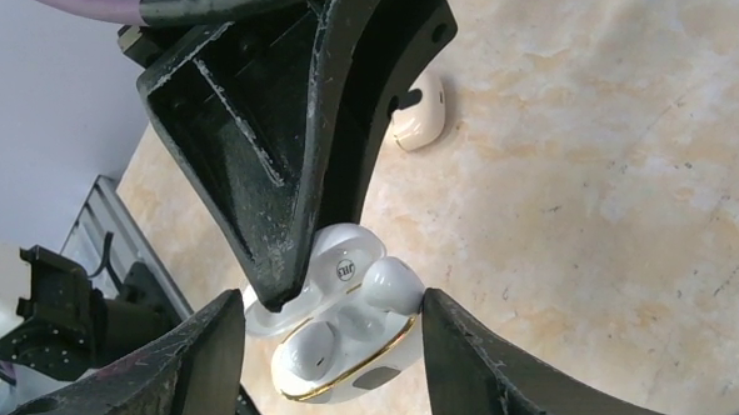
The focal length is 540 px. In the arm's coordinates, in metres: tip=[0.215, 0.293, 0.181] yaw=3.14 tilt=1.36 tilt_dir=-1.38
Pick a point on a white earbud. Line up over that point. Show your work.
White earbud: pixel (393, 289)
Going straight down, the gripper lands at: (359, 307)
Offset right in the image ≈ 0.011 m
Offset up in the image ≈ 0.003 m
Image right, in the arm's axes = (cos(yaw), sin(yaw)) = (cos(3.14), sin(3.14)) = (-1.000, 0.002)
Image up, in the arm's axes = (-sin(yaw), cos(yaw)) = (-0.002, -1.000)
Move = offset right · image right + offset up · image up = 0.011 · (-1.000, 0.002) + 0.003 · (-0.002, -1.000) = (-0.011, -0.003) m
New position = tip + move = (0.215, 0.293) + (-0.011, -0.003) = (0.204, 0.290) m
Length of the move = √((-0.011)² + (-0.003)²) = 0.011 m
Already lined up (within 0.02 m)? 0.011 < 0.02, so yes
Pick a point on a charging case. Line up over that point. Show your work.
Charging case: pixel (349, 346)
Going straight down, the gripper lands at: (359, 307)
Offset right in the image ≈ -0.007 m
Offset up in the image ≈ -0.010 m
Image right, in the arm's axes = (cos(yaw), sin(yaw)) = (cos(3.14), sin(3.14)) = (-1.000, 0.002)
Image up, in the arm's axes = (-sin(yaw), cos(yaw)) = (-0.002, -1.000)
Move = offset right · image right + offset up · image up = -0.007 · (-1.000, 0.002) + (-0.010) · (-0.002, -1.000) = (0.007, 0.010) m
New position = tip + move = (0.215, 0.293) + (0.007, 0.010) = (0.222, 0.303) m
Length of the move = √(0.007² + 0.010²) = 0.012 m
Already lined up (within 0.02 m)? 0.012 < 0.02, so yes
